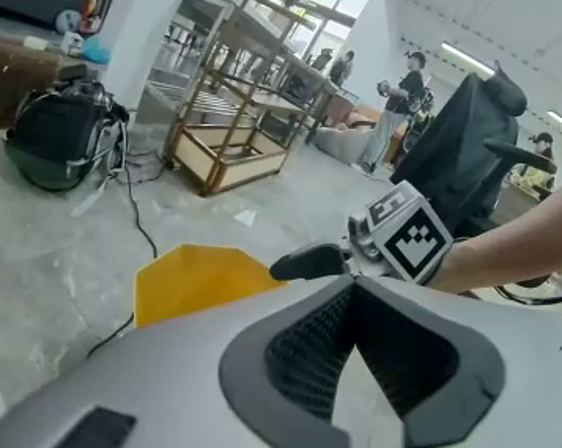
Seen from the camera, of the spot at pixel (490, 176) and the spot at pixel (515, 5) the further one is the spot at pixel (515, 5).
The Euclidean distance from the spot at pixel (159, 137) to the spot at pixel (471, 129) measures 151.3 cm.
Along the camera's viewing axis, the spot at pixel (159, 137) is 123.2 cm out.
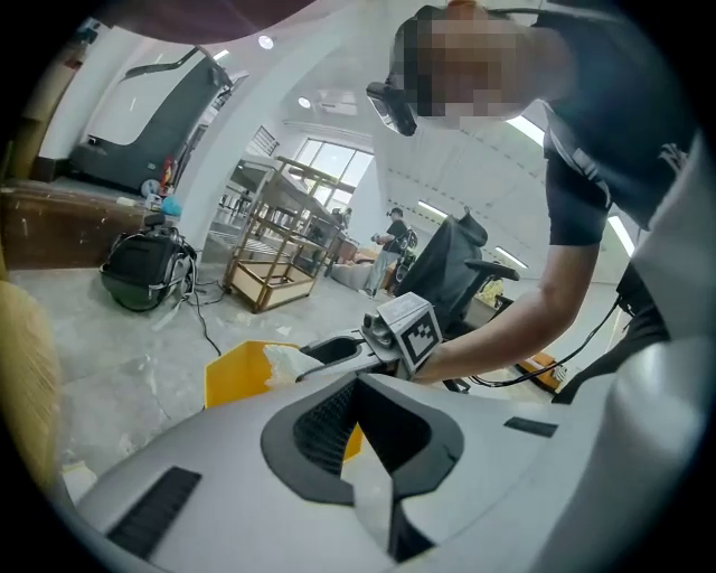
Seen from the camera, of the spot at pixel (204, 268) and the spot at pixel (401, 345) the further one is the spot at pixel (204, 268).
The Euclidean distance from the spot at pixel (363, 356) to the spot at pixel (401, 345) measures 4.8 cm.
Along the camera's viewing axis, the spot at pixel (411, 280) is 94.6 cm out.
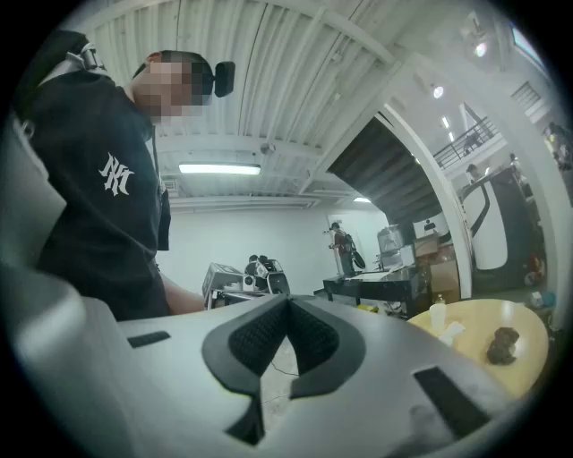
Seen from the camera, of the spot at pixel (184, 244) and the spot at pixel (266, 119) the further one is the spot at pixel (184, 244).
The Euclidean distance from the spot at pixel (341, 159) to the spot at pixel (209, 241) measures 314.8 cm.
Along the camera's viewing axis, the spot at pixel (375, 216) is 466.1 cm out.
